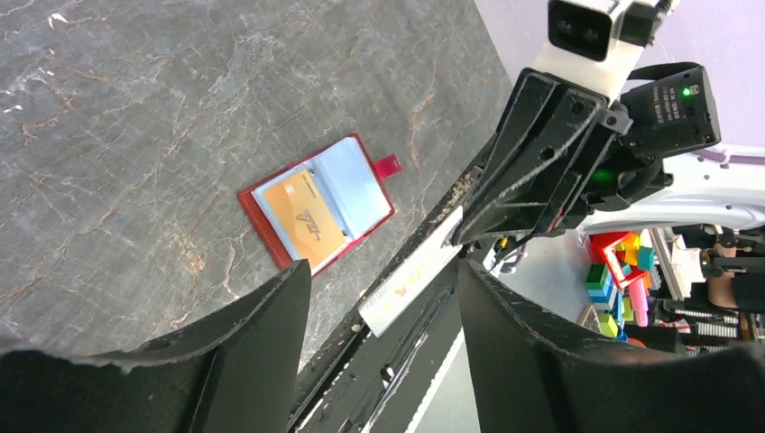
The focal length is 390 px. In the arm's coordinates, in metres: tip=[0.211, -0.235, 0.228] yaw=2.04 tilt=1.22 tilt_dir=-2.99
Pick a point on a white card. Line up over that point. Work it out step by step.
White card: pixel (411, 284)
Where the gripper would land: (205, 286)
Offset right in the picture ≈ 0.076 m
Offset up in the picture ≈ -0.001 m
Picture right, in the arm's axes = (cos(yaw), sin(yaw)) = (cos(2.04), sin(2.04)) = (-0.452, 0.892)
Picture up, in the arm's axes = (-sin(yaw), cos(yaw)) = (-0.892, -0.452)
Move = offset right × picture right + offset up × picture up = 0.076 × (-0.452, 0.892) + (-0.001) × (-0.892, -0.452) = (-0.033, 0.068) m
Target = tip + move = (0.211, -0.235) + (-0.033, 0.068) = (0.178, -0.167) m
Distance to move = √((-0.033)² + 0.068²) = 0.076 m
Lined up already (within 0.02 m)? 0.076 ≥ 0.02, so no
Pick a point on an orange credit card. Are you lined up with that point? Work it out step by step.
Orange credit card: pixel (305, 220)
Where the gripper would land: (205, 286)
Offset right in the picture ≈ 0.082 m
Offset up in the picture ≈ 0.065 m
Picture right, in the arm's axes = (cos(yaw), sin(yaw)) = (cos(2.04), sin(2.04)) = (-0.452, 0.892)
Picture up, in the arm's axes = (-sin(yaw), cos(yaw)) = (-0.892, -0.452)
Move = offset right × picture right + offset up × picture up = 0.082 × (-0.452, 0.892) + 0.065 × (-0.892, -0.452) = (-0.095, 0.044) m
Target = tip + move = (0.211, -0.235) + (-0.095, 0.044) = (0.116, -0.191) m
Distance to move = √((-0.095)² + 0.044²) = 0.105 m
Lined up (within 0.02 m)? 0.105 ≥ 0.02, so no
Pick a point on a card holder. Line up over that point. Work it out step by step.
Card holder: pixel (271, 234)
Where the gripper would land: (205, 286)
Offset right in the picture ≈ 0.051 m
Offset up in the picture ≈ 0.048 m
Picture right, in the arm's axes = (cos(yaw), sin(yaw)) = (cos(2.04), sin(2.04)) = (-0.452, 0.892)
Picture up, in the arm's axes = (-sin(yaw), cos(yaw)) = (-0.892, -0.452)
Move = offset right × picture right + offset up × picture up = 0.051 × (-0.452, 0.892) + 0.048 × (-0.892, -0.452) = (-0.066, 0.024) m
Target = tip + move = (0.211, -0.235) + (-0.066, 0.024) = (0.145, -0.211) m
Distance to move = √((-0.066)² + 0.024²) = 0.070 m
Lined up already (within 0.02 m)? 0.070 ≥ 0.02, so no
